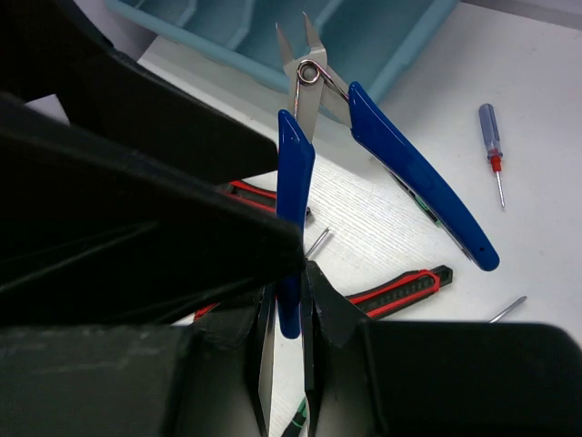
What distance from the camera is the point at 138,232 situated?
76 millimetres

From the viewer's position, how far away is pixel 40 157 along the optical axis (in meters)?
0.06

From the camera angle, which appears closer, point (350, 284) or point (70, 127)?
point (70, 127)

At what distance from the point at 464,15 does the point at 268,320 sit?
1.734 feet

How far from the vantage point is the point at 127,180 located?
70 mm

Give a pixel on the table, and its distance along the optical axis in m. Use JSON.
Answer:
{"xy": [382, 228], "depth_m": 0.411}

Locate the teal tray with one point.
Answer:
(400, 41)

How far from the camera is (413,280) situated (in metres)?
0.37

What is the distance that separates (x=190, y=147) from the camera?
0.476 ft

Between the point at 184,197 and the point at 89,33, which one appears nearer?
the point at 184,197

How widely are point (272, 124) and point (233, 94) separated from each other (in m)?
0.09

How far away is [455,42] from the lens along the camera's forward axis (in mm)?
461

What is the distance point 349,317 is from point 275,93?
0.48 m

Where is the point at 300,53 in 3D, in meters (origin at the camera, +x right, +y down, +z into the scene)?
(0.018, -0.230, 0.501)

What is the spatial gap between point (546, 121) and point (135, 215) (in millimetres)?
463

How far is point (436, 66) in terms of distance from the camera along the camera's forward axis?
0.46 metres

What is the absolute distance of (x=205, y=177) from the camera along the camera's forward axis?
0.15 metres

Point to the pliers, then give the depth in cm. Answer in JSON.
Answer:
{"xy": [296, 173], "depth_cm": 13.6}

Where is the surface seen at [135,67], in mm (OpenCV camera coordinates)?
(-56, -55, 131)

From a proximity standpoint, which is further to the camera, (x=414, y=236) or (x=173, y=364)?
(x=414, y=236)
